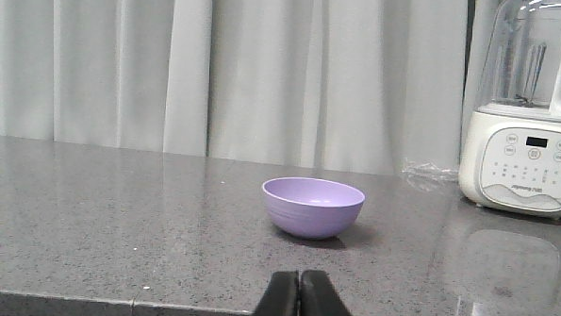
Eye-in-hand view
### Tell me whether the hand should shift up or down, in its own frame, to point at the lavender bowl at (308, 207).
down

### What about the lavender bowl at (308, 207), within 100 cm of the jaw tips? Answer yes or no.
yes

